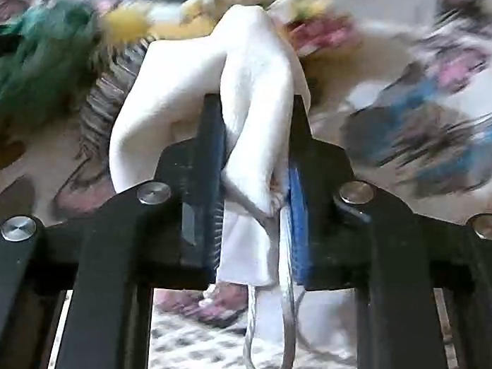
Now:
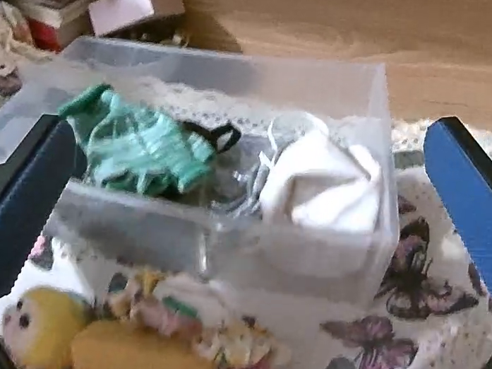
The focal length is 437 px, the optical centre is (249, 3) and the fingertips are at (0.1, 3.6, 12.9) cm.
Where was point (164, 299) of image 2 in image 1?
out of view
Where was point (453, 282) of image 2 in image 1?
out of view
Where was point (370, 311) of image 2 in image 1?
[436, 32]
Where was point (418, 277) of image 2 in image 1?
[475, 8]
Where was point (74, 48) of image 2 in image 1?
out of view
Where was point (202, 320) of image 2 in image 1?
out of view
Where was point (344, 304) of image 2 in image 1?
[410, 26]
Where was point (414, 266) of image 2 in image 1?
out of view
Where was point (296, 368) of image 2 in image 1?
[373, 67]
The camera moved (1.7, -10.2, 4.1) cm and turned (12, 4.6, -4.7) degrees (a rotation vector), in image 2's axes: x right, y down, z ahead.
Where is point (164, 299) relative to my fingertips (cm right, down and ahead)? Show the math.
Same point in image 1: out of view, so can't triangulate
Estimated depth ≈ 14.6 cm
Right of the camera ≈ -3.4 cm
Down from the camera ≈ 12.1 cm
From the fingertips = (right, down, depth) − fingertips = (-3.4, 12.1, 14.6) − (0.1, 3.6, 12.9) = (-3.5, 8.5, 1.7) cm
Between the fingers? no
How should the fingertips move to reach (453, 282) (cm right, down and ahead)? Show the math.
Same point in image 1: out of view, so can't triangulate
Estimated depth ≈ 21.2 cm
Right of the camera ≈ 13.0 cm
Down from the camera ≈ 17.7 cm
From the fingertips = (right, down, depth) − fingertips = (13.0, 17.7, 21.2) − (0.1, 3.6, 12.9) = (12.9, 14.1, 8.3) cm
Between the fingers? no
